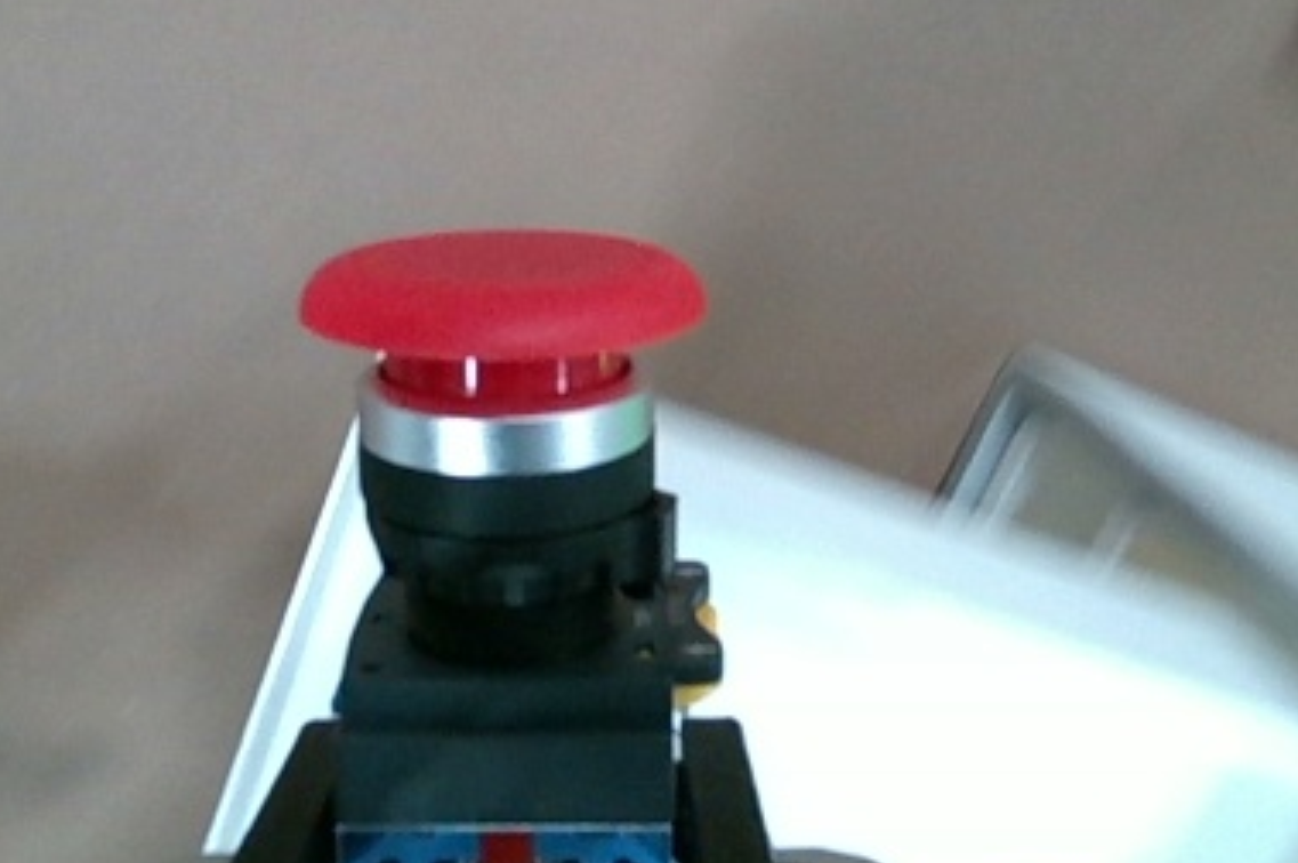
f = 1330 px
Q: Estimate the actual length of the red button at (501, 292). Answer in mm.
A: 39 mm
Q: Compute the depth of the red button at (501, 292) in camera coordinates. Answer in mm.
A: 127 mm
